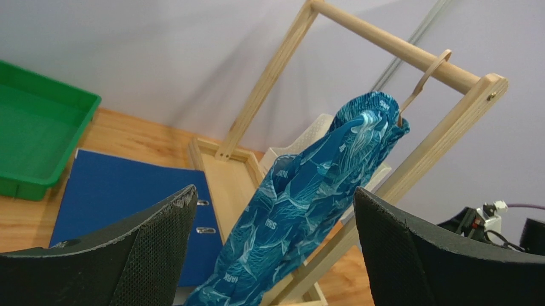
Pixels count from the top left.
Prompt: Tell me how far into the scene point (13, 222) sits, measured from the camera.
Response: Approximately 46.1 cm.

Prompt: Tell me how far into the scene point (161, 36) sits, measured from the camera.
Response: Approximately 76.9 cm.

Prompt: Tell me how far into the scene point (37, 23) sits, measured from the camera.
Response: Approximately 65.7 cm.

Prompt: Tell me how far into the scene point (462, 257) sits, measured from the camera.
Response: Approximately 6.2 cm.

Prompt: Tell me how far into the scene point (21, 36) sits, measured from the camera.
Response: Approximately 66.2 cm.

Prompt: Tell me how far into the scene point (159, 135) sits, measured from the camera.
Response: Approximately 87.9 cm.

